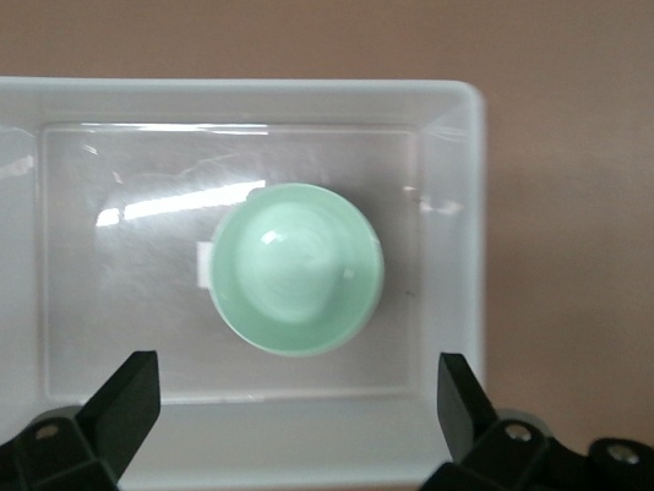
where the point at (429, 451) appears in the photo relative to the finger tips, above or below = below
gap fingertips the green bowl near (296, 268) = 215 millimetres
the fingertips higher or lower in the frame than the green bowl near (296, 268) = lower
